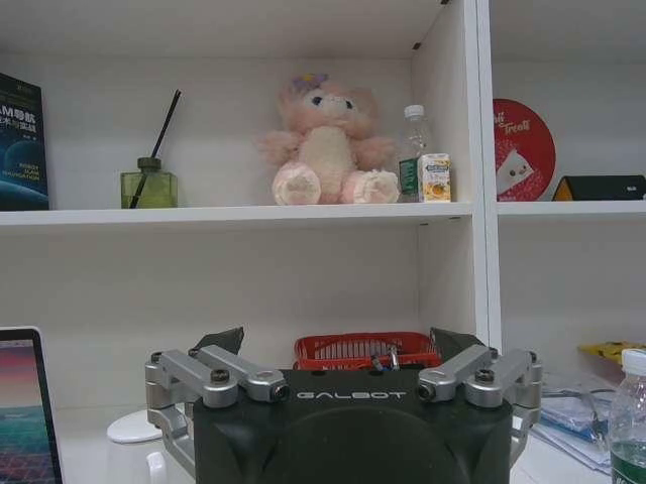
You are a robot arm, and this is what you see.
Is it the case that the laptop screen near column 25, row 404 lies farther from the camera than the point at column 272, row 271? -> no
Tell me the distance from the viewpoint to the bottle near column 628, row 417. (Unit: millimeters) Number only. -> 362
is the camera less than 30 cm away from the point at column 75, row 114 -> no
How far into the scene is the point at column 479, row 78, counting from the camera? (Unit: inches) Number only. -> 22.3
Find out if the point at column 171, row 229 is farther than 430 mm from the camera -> yes
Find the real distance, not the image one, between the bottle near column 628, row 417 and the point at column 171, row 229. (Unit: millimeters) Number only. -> 646
